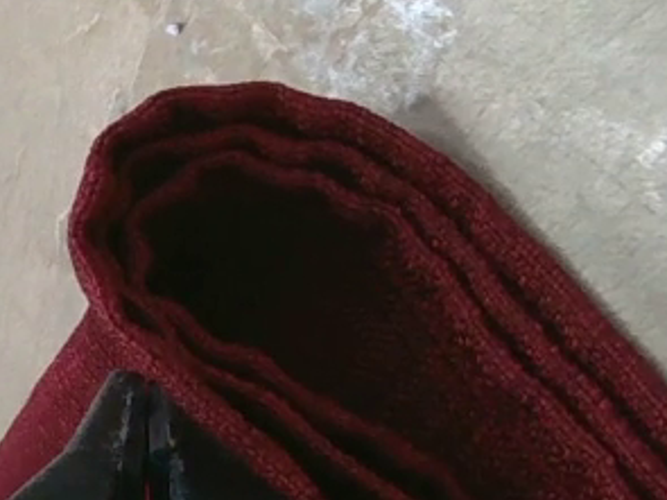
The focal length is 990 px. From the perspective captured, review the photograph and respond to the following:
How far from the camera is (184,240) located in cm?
13.2

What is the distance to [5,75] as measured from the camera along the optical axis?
18.7 centimetres

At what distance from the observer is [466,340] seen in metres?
0.114

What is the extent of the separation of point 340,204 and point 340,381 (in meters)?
0.022

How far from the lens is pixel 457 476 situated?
11.6 cm

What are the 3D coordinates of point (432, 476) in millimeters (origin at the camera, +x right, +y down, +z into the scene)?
(11, 26, 116)

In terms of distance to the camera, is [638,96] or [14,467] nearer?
[638,96]

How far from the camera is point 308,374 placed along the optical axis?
0.129m

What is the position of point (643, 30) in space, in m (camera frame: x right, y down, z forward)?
(0.029, -0.021, 0.100)

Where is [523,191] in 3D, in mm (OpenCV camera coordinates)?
(20, -6, 110)

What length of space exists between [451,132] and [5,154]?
10.7cm

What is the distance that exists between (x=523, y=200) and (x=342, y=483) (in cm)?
3.8

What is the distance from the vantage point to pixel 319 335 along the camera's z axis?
12.7cm

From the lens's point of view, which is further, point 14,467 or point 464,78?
point 14,467

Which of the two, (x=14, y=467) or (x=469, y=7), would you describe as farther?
(x=14, y=467)

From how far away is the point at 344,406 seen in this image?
12.5 centimetres

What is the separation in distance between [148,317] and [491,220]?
0.044 meters

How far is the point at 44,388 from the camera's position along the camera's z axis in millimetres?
167

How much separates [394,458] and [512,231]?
3.0cm

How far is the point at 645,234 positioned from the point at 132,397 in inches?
2.53

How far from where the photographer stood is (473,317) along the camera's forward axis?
0.112m
